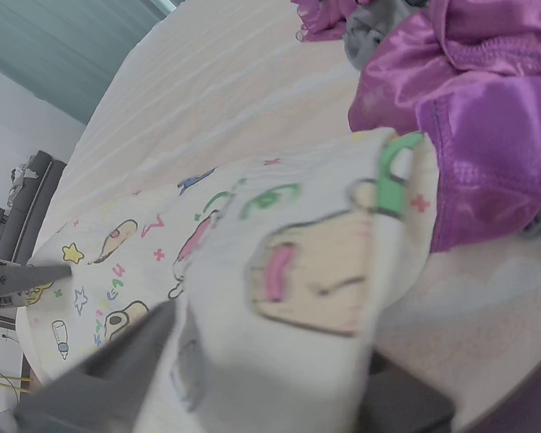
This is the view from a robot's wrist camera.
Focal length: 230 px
The picture puts the spot at (96, 24) at a depth of 95.3 cm.
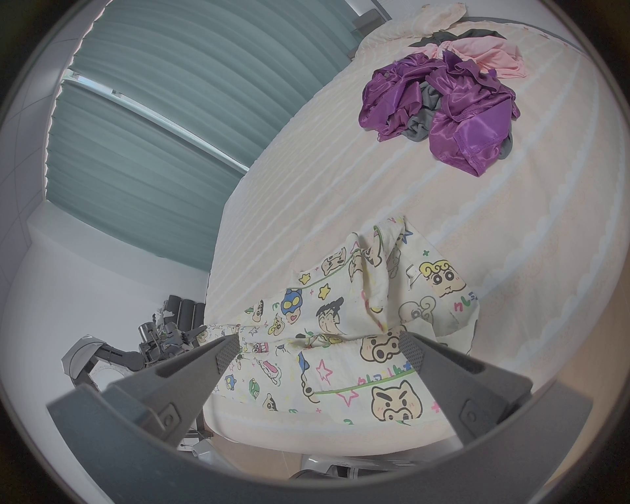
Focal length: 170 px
The picture puts the spot at (306, 276) at a depth of 27.9 cm.
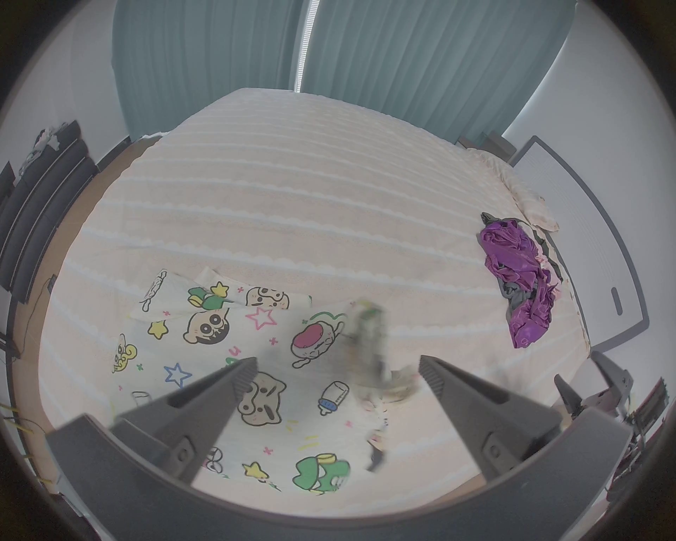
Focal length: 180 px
The picture puts the spot at (491, 339) at a depth of 27.0 cm.
